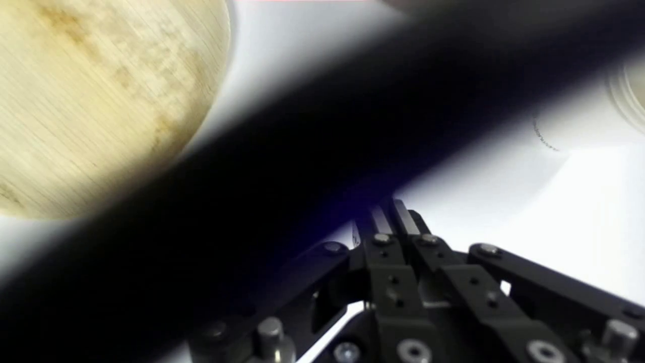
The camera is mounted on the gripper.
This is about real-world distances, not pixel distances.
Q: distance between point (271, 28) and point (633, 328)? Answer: roughly 11.7 inches
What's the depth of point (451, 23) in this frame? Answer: roughly 12.1 inches
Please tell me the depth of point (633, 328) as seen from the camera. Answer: roughly 3.3 inches
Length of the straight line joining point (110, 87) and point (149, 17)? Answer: roughly 2.7 inches
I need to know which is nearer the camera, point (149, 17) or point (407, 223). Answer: point (407, 223)
